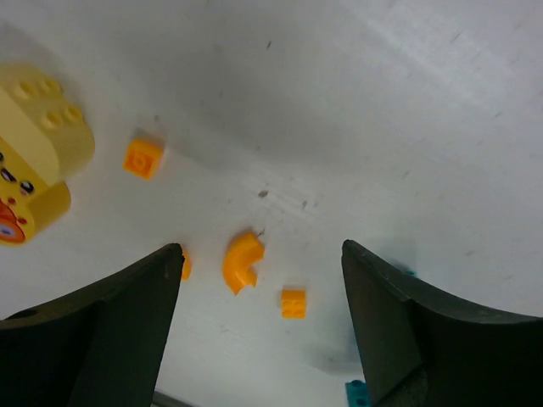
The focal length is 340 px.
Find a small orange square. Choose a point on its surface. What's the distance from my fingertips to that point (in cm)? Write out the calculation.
Where the fingertips would meet: at (261, 249), depth ≈ 14.9 cm
Small orange square: at (293, 302), depth ≈ 22.0 cm
Ahead = object depth − fingertip depth = 22.0 − 14.9 = 7.1 cm
Right of the fingertips ≈ 1.8 cm
Down from the fingertips ≈ 4.4 cm
Distance = √(ahead² + right² + down²) = √(7.1² + 1.8² + 4.4²) = 8.5 cm
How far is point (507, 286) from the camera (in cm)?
21.0
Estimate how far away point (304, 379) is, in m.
0.263
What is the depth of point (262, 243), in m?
0.208
